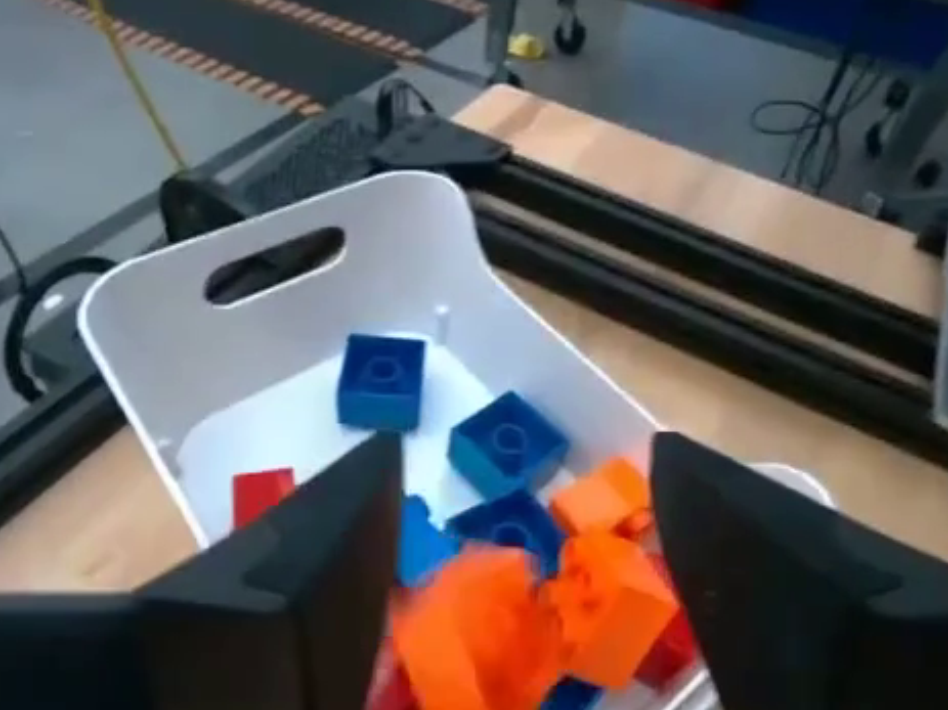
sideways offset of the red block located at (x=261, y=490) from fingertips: 81 mm to the left.
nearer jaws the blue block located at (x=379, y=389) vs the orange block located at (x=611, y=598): The orange block.
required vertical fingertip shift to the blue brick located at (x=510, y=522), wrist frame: 77 mm down.
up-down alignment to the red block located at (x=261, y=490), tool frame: 67 mm down.
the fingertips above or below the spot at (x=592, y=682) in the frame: Above.
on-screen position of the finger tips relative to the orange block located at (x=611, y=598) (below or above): Above.
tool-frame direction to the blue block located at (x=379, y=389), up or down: Down.
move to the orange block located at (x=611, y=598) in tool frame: 29 mm to the right, 65 mm down and 46 mm forward.
